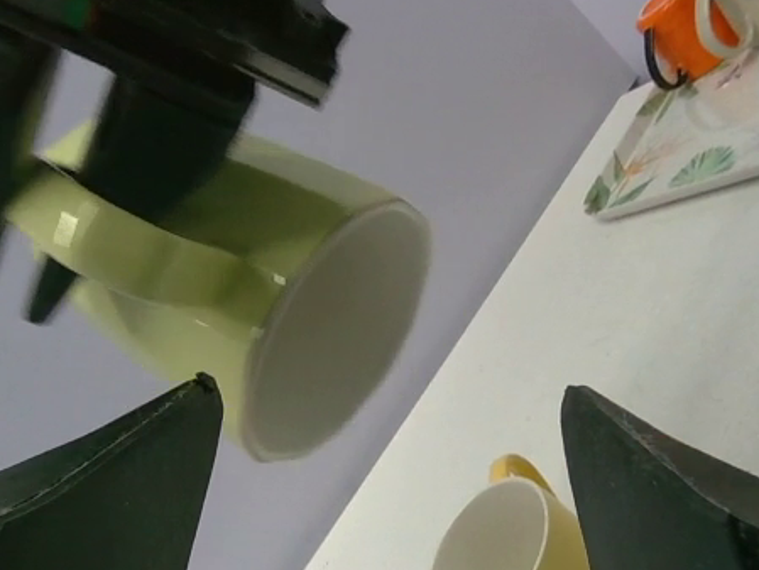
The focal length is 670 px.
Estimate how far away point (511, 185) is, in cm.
80.8
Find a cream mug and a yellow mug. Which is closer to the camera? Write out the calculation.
Cream mug: pixel (279, 283), depth: about 14.4 cm
Yellow mug: pixel (501, 562), depth: about 34.4 cm
Compare the depths: 14.4 < 34.4
Answer: cream mug
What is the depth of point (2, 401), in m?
0.591
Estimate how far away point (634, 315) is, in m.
0.524
